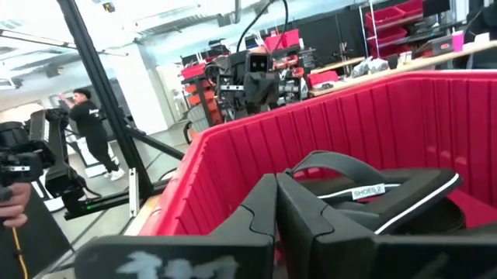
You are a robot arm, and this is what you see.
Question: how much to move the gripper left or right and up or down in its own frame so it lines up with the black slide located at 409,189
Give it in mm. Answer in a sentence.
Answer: To center the black slide located at 409,189 on the tool axis, the gripper moves 167 millimeters right and 91 millimeters down.

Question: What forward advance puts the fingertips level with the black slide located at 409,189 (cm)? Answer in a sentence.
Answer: Measured along the approach axis, the fingertips are short of the black slide located at 409,189 by 14.4 centimeters.

